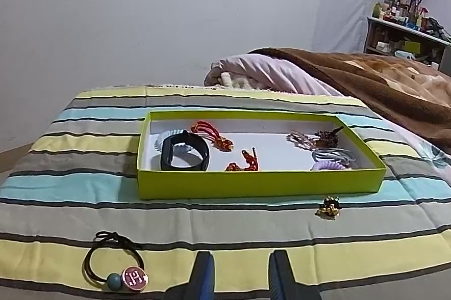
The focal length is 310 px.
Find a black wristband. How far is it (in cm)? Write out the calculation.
Location: (186, 138)
Opposite edges: (161, 151), (209, 151)
Size in the image = 209 - 161 = 48 px
Actual size ~ 5.4 cm
Depth = focal length * actual size / size in the image = 310 * 5.4 / 48 = 34.9 cm
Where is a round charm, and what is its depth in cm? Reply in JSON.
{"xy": [135, 278], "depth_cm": 21.5}
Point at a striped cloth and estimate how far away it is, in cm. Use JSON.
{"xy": [396, 262], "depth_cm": 26.1}
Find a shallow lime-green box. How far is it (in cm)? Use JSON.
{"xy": [169, 186], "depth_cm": 29.7}
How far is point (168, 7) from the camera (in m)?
1.272
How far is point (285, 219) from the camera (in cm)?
30.1
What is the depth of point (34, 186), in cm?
29.3
